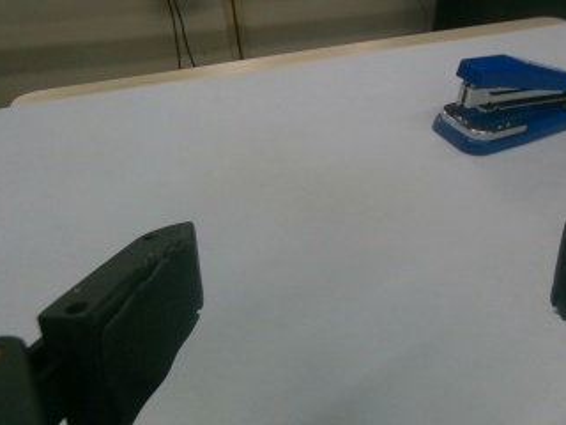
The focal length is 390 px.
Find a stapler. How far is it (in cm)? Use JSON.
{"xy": [519, 103], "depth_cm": 29.0}
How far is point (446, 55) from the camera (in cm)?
44.0
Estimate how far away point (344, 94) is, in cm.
35.8
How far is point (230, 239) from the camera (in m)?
0.212
